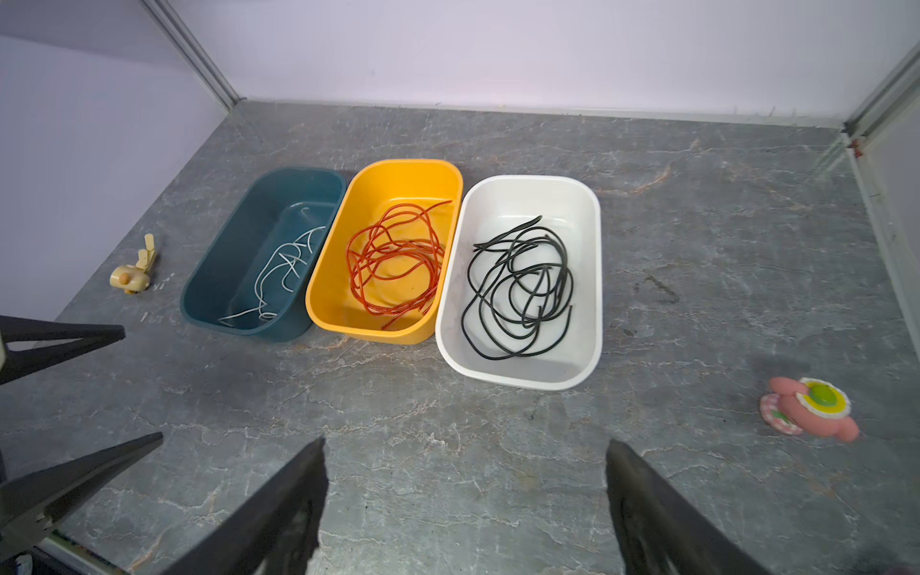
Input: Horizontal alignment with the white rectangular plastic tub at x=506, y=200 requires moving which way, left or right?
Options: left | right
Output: right
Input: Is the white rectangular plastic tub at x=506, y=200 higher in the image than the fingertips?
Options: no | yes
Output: yes
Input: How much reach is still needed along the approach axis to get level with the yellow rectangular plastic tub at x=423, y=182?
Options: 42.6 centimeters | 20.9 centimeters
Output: 42.6 centimeters
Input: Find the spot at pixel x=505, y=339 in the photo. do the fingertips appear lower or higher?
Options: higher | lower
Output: lower
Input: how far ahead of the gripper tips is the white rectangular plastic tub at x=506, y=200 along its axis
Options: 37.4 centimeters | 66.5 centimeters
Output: 37.4 centimeters
